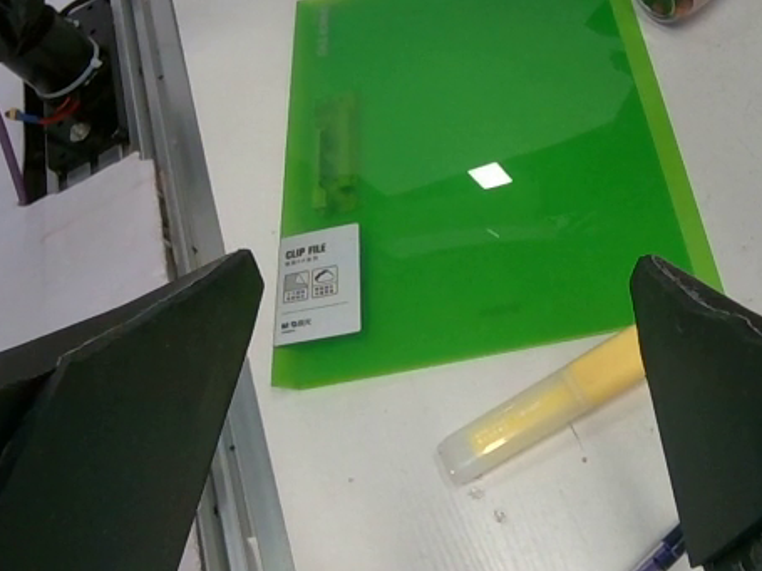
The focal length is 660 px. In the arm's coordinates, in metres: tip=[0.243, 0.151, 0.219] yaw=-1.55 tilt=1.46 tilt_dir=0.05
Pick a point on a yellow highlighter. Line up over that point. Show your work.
Yellow highlighter: pixel (548, 411)
Where the gripper would land: (570, 451)
Error right in the picture ≈ -0.008 m
Error up in the picture ≈ 0.016 m
Picture right, in the arm's axes = (cos(yaw), sin(yaw)) = (cos(-1.55), sin(-1.55)) = (0.021, -1.000)
Picture up, in the arm's axes = (-sin(yaw), cos(yaw)) = (1.000, 0.021)
Move = error right × picture right + error up × picture up = -0.008 × (0.021, -1.000) + 0.016 × (1.000, 0.021) = (0.016, 0.008) m
Goal = tip + move = (0.243, 0.151) + (0.016, 0.008) = (0.259, 0.159) m
Distance to move = √(0.016² + 0.008²) = 0.018 m
Lined up to begin with (within 0.02 m)? 0.018 < 0.02, so yes
